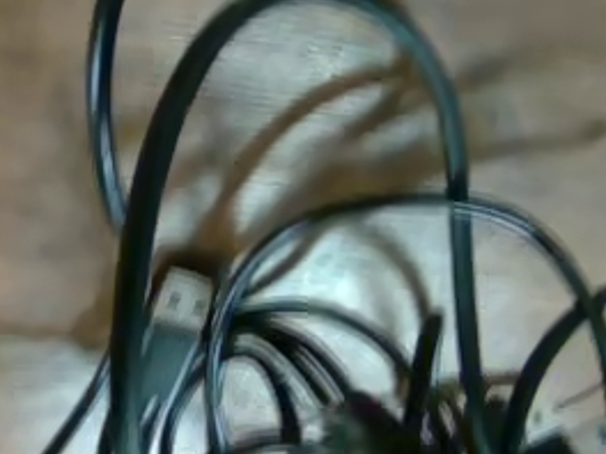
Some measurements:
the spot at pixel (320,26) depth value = 5 in
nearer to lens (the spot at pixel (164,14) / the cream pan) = not in view
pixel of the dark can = not in the image
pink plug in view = no
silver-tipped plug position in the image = (173,299)
